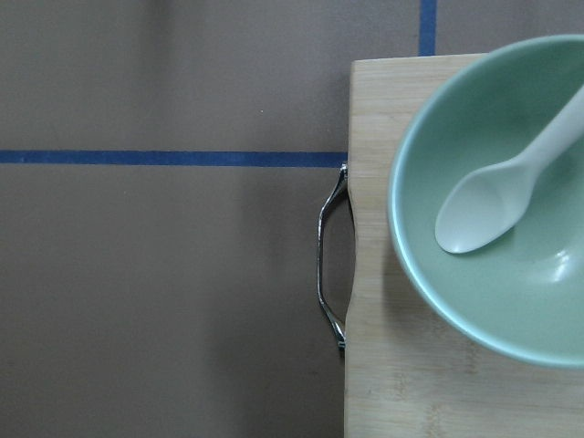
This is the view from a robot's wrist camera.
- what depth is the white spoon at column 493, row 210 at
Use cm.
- The camera is 21.1 cm from the white spoon at column 493, row 210.
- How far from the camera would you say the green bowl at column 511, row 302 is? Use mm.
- Close to 208 mm.
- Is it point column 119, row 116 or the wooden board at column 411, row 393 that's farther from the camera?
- I think point column 119, row 116.
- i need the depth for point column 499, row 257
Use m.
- Its depth is about 0.222 m.
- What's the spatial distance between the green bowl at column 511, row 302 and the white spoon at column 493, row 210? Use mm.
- ~46 mm
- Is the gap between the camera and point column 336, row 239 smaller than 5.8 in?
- No
